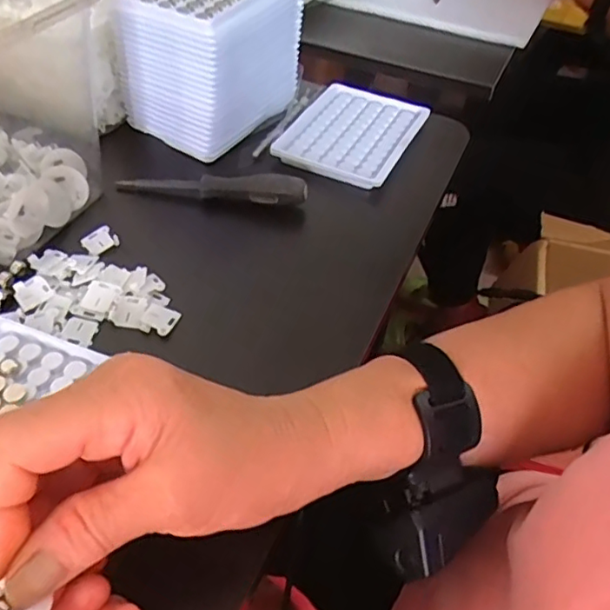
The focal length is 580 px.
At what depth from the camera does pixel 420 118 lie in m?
0.510

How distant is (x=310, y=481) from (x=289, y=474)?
14 mm

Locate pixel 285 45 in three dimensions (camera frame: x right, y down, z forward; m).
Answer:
(-0.017, -0.225, 0.501)

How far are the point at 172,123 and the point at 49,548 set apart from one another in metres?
0.355

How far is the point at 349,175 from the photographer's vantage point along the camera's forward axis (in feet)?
1.491

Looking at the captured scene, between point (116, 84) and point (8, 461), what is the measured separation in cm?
36.9

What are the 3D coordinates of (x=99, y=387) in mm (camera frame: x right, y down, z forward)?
(-69, 28, 195)

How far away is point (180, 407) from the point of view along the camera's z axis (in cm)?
20.3

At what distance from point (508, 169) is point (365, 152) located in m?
0.372

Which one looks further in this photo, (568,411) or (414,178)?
(414,178)

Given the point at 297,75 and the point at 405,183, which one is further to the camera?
the point at 297,75

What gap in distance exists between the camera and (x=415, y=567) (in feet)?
0.867

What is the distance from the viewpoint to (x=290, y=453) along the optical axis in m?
0.224

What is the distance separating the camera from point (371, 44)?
659 mm

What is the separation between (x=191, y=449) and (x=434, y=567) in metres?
0.137

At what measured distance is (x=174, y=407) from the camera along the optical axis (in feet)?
0.662

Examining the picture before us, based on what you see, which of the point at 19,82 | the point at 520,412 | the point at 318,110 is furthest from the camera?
the point at 318,110

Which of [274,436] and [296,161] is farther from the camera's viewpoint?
[296,161]

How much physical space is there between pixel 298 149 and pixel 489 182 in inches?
17.17

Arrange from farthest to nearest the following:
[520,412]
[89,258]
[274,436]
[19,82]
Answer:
[19,82]
[89,258]
[520,412]
[274,436]

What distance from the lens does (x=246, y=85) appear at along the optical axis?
1.554ft

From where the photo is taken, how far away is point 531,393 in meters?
0.297

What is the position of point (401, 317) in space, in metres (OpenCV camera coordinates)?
(0.224, 0.029, 1.352)
